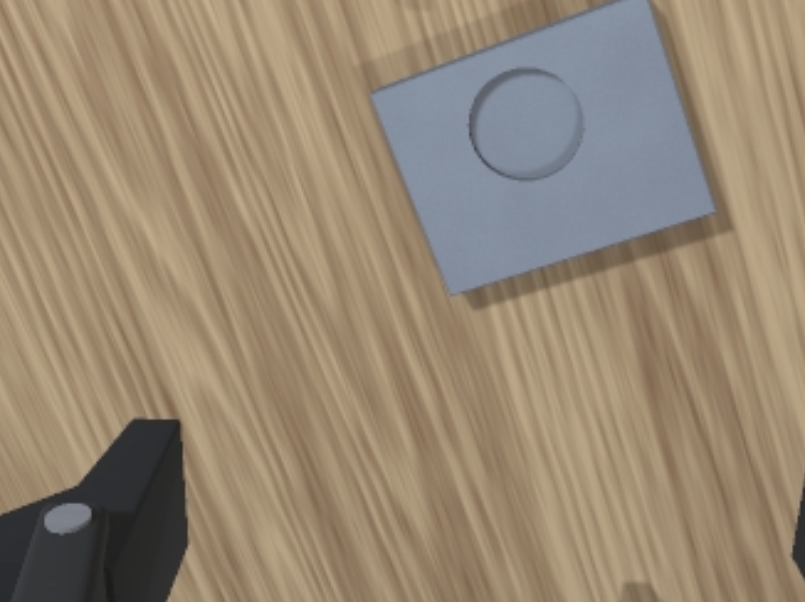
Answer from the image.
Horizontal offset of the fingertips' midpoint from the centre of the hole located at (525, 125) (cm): 2.5 centimeters
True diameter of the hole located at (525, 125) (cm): 2.7 centimeters
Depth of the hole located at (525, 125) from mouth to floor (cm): 0.3 centimeters
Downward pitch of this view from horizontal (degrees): 67 deg
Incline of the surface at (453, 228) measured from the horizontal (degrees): 0 deg
